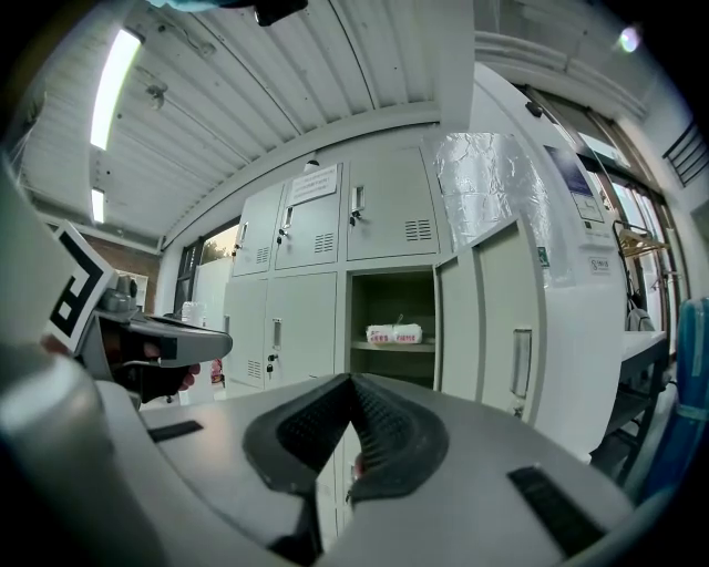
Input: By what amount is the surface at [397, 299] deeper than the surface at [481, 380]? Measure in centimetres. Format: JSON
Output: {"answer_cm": 57.2}
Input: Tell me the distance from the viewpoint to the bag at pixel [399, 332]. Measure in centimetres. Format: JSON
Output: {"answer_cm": 41.4}
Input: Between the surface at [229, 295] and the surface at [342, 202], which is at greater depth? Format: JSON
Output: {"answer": "surface at [229, 295]"}
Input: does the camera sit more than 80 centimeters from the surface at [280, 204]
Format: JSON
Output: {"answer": false}
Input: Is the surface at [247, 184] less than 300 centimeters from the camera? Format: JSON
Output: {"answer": true}
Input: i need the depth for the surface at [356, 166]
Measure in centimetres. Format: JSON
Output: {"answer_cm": 54.1}
